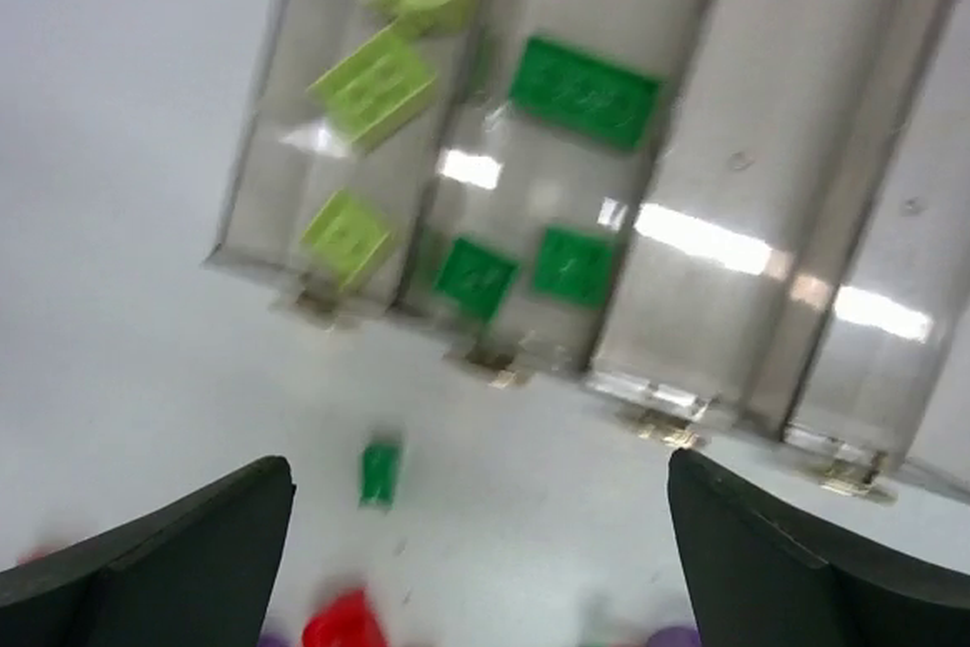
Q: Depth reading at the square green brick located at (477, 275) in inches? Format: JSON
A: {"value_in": 11.5}
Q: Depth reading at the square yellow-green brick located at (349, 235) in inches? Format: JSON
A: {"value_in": 11.8}
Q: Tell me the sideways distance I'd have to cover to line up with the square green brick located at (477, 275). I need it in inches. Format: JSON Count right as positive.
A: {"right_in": -0.2}
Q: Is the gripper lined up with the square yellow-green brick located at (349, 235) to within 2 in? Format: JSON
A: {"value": false}
